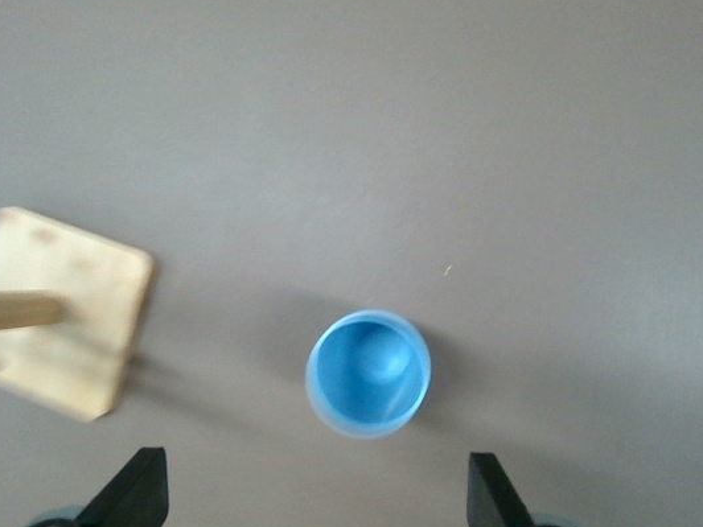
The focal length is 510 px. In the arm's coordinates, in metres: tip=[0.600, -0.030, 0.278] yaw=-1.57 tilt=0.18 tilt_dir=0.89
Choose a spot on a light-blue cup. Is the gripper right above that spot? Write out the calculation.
Light-blue cup: at (368, 373)
Where the gripper would land: (384, 368)
Offset right in the picture: about -0.014 m
Offset up in the picture: about -0.004 m
Picture right, in the arm's axes = (cos(yaw), sin(yaw)) = (cos(-1.57), sin(-1.57)) = (0.001, -1.000)
Picture up, in the arm's axes = (-sin(yaw), cos(yaw)) = (1.000, 0.001)
Move = offset right * picture right + offset up * picture up = -0.014 * (0.001, -1.000) + (-0.004) * (1.000, 0.001) = (-0.004, 0.014) m
Goal = tip + move = (0.600, -0.030) + (-0.004, 0.014) = (0.596, -0.016) m
Length of the move = sqrt((-0.004)^2 + 0.014^2) = 0.015 m
Lined up (within 0.02 m)? 0.015 < 0.02, so yes
